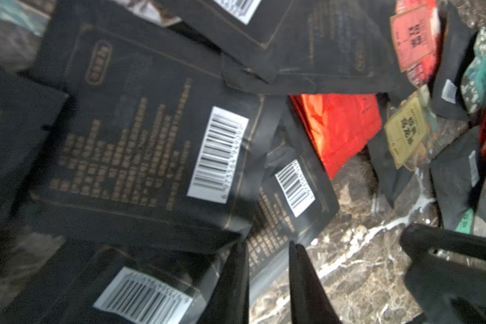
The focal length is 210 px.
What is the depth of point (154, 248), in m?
0.091
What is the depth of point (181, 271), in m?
0.098
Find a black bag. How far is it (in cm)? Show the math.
Location: (159, 136)
Edge pixels: (115, 243), (172, 32)
Size in the image = √((172 − 115)² + (243 − 32)²) = 219 px
Actual size ≈ 7.9 cm
Distance from the camera = focal length × actual size ÷ size in the image = 210 × 7.9 ÷ 219 = 7.6 cm
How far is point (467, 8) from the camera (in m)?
0.209
